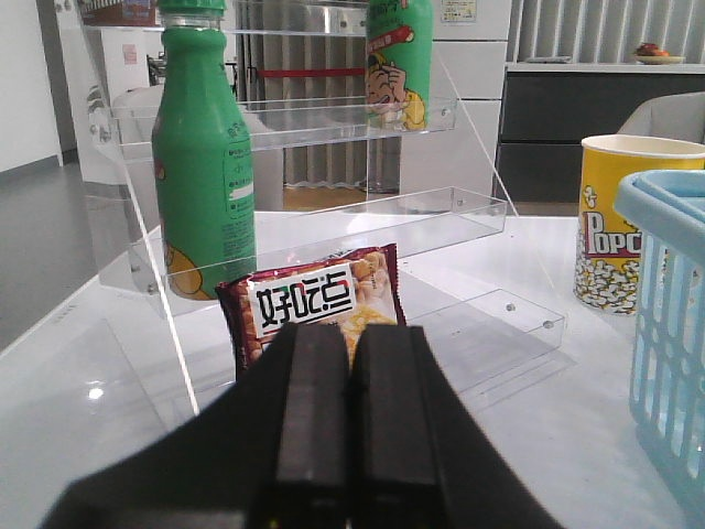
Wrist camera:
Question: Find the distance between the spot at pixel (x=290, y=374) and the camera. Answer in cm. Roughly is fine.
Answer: approx. 9 centimetres

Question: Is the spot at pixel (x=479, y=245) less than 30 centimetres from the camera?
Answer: no

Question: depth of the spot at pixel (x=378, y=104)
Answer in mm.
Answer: approx. 512 millimetres

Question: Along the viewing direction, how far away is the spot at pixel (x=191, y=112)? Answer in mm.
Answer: approx. 344 millimetres

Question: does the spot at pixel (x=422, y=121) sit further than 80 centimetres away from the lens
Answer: no

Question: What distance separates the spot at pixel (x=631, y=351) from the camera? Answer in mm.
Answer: approx. 517 millimetres

